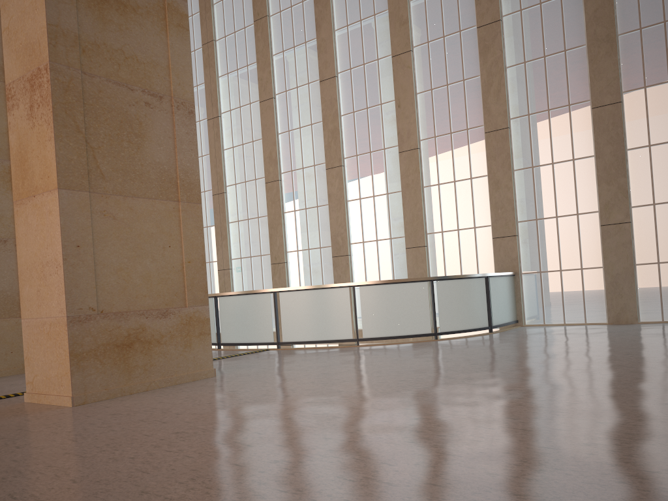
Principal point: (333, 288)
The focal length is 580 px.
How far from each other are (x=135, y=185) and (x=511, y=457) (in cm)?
828

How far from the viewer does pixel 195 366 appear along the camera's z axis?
1136 centimetres

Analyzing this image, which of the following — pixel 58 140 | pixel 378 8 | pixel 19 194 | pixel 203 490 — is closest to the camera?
pixel 203 490

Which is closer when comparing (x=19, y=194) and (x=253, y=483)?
(x=253, y=483)

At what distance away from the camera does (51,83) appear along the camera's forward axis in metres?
9.33

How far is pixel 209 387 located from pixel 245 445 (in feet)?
14.8

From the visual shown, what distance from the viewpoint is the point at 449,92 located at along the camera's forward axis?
20.0 meters

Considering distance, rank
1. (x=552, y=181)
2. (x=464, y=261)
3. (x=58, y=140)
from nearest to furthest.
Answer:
(x=58, y=140)
(x=552, y=181)
(x=464, y=261)

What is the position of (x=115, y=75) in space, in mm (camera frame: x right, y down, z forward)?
(-3918, -3802, 10335)

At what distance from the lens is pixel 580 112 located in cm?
1751

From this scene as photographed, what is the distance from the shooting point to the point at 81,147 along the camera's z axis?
968cm

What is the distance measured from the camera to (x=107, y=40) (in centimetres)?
1025

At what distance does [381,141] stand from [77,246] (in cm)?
1433

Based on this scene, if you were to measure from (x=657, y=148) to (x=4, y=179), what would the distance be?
17.8 m

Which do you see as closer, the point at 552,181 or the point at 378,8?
the point at 552,181

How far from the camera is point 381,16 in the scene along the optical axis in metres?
21.4

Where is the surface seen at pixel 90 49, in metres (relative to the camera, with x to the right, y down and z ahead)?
(-4.21, -4.12, 9.97)

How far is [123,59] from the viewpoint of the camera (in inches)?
413

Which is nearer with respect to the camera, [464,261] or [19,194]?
[19,194]

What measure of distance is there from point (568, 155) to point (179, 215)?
12383 mm

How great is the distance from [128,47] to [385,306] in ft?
29.2

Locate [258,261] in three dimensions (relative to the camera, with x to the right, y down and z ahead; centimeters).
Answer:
(-332, -117, 2546)

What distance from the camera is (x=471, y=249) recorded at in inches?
775
